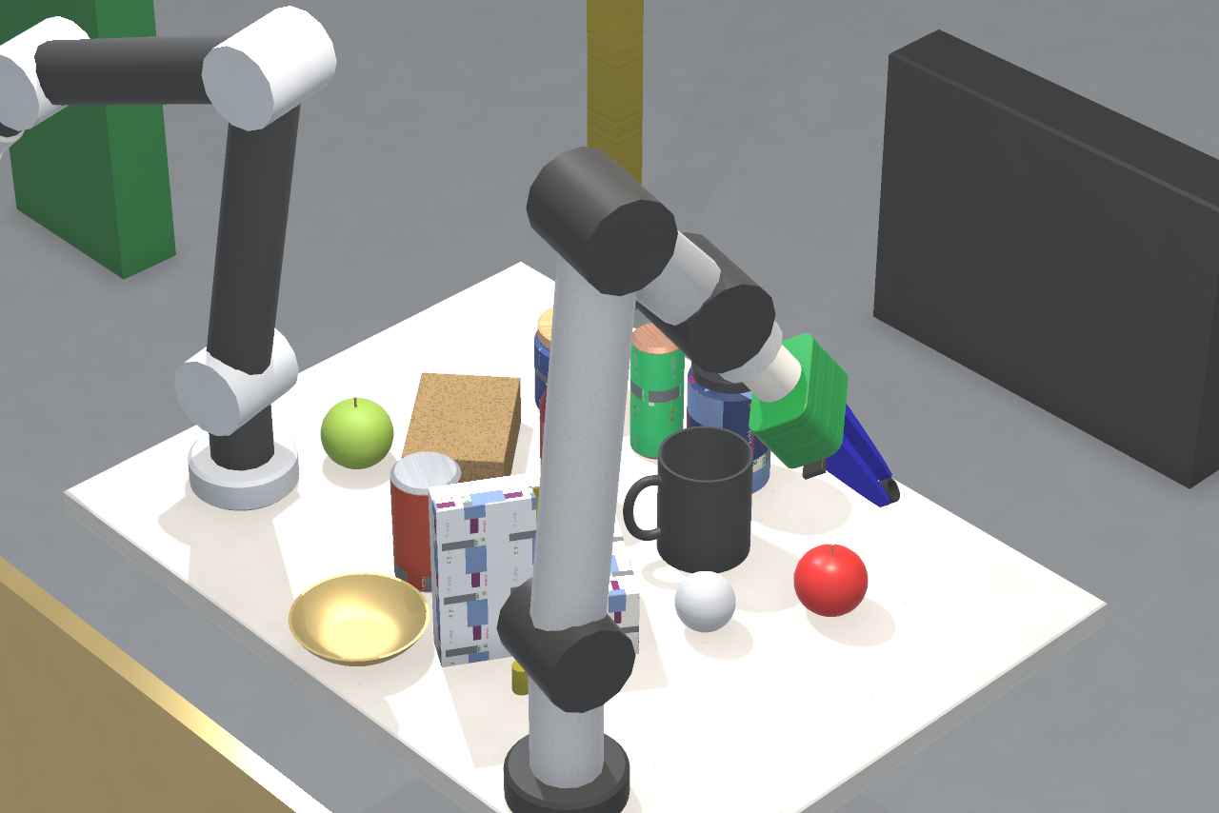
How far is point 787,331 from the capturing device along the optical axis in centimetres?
447.0

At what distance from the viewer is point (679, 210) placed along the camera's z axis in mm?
4730

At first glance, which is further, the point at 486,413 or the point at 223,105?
the point at 486,413

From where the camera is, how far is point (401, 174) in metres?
4.81

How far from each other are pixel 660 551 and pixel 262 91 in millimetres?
601

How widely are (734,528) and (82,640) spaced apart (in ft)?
2.17

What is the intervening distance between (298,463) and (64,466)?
113.3 cm

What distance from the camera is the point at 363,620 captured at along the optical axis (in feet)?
9.75

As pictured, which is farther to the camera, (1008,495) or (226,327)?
(1008,495)

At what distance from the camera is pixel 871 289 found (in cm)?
455.7

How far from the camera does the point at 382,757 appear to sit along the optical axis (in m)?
3.74

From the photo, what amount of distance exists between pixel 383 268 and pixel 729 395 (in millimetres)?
1612

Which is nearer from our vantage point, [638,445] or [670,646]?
[670,646]

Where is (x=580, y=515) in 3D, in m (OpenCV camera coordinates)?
(-0.023, 0.088, 2.578)

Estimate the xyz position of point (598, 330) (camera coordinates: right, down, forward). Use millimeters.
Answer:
(-8, -59, 2484)

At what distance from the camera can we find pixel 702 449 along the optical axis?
10.036ft

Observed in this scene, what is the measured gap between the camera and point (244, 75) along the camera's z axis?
280.3 centimetres

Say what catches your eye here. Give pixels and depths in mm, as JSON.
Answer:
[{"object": "cap", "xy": [519, 680], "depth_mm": 2882}, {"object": "ball", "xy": [705, 602], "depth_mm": 2929}]
